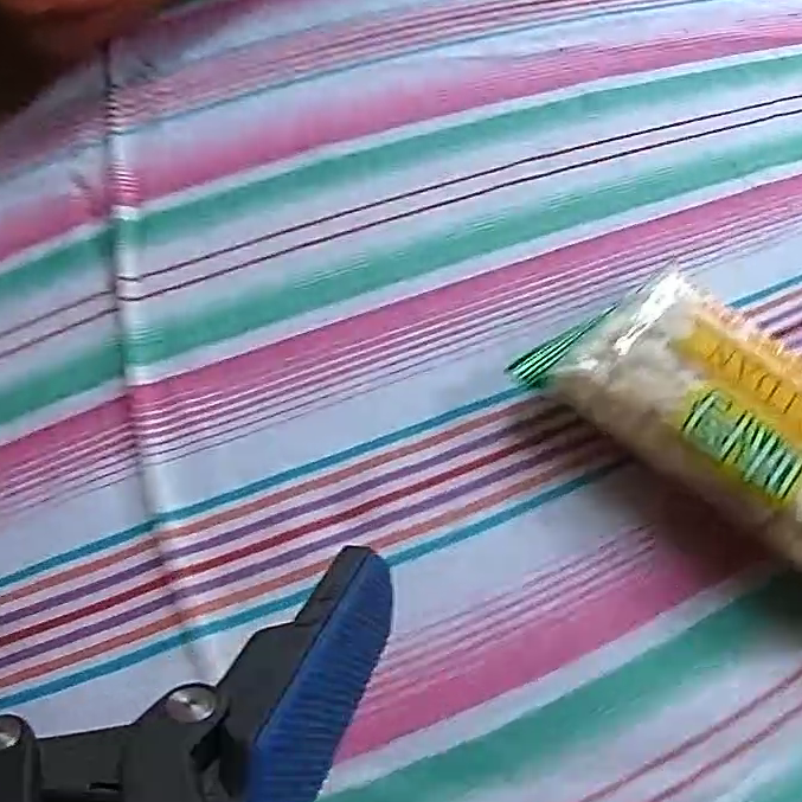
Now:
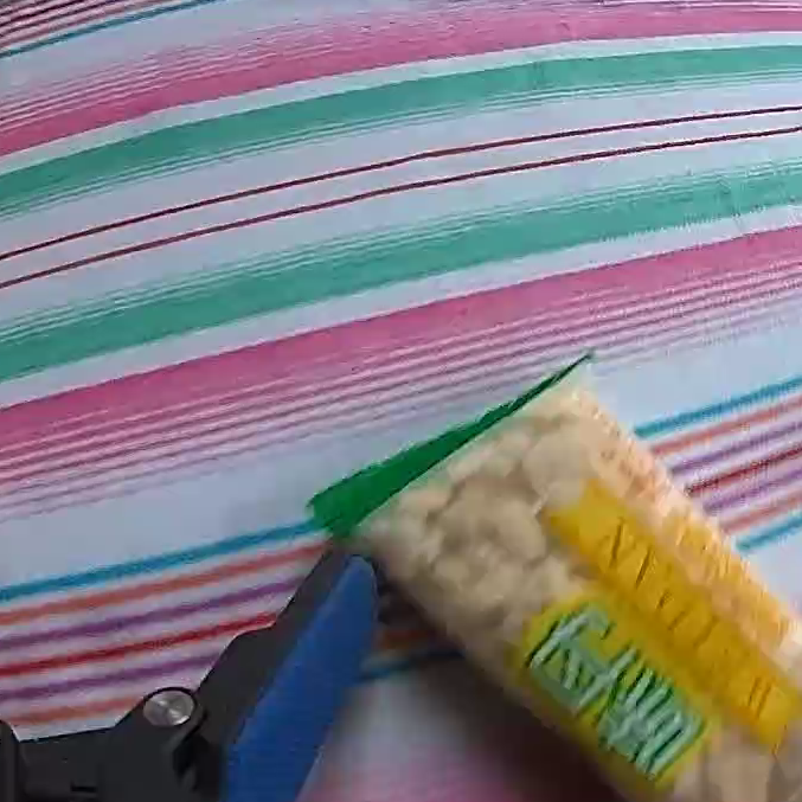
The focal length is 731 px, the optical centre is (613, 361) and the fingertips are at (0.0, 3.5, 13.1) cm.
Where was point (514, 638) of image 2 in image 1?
[669, 419]
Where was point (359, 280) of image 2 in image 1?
[499, 241]
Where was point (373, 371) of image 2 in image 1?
[523, 296]
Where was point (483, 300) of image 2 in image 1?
[588, 245]
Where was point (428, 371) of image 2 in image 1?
[560, 291]
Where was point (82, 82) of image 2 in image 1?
[242, 133]
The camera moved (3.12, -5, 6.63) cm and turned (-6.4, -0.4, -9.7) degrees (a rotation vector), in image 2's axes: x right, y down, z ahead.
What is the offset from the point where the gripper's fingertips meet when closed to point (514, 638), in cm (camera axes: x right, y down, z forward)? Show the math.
Same point in image 1: (669, 419)
Lens distortion: significant, but it mostly cancels in the depth
Corrected for the turn = (669, 419) rotated by (6.4, 0.4, 9.7) degrees = (670, 347)
Disparity in y = 347 − 638 = -291 px
Pixels from centre = 347 − 361 = -14 px
Depth = (focal length × move down − pixels from centre × move ahead) / disparity = (731 × (-5) − (-14) × 6.63) / (-291) = (-3655 − (-92.82)) / (-291) = -3562.18 / (-291) = 12.2 cm
Right of the camera ≈ -1.8 cm
Down from the camera ≈ 4.9 cm
Offset = (right, down, depth) − fingertips = (-1.8, 4.9, 12.2) − (0.0, 3.5, 13.1) = (-1.8, 1.4, -0.9) cm
Would the fingertips close on that exact spot? maybe
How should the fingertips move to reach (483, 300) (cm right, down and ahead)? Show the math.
Same point in image 1: (588, 245)
Lens distortion: small
Corrected for the turn = (588, 245) rotated by (6.4, 0.4, 9.7) degrees = (620, 158)
Disparity in y = 158 − 300 = -142 px
Pixels from centre = 158 − 361 = -203 px
Depth = (focal length × move down − pixels from centre × move ahead) / disparity = (731 × (-5) − (-203) × 6.63) / (-142) = (-3655 − (-1345.89)) / (-142) = -2309.11 / (-142) = 16.3 cm
Right of the camera = (x − centre x) × depth / focal length = (483 − 613) × 16.3 / 731 = -2.9 cm
Down from the camera = (y − centre y) × depth / focal length = (300 − 361) × 16.3 / 731 = -1.4 cm
Offset = (right, down, depth) − fingertips = (-2.9, -1.4, 16.3) − (0.0, 3.5, 13.1) = (-2.9, -4.9, 3.2) cm
Would the fingertips close on that exact spot? no
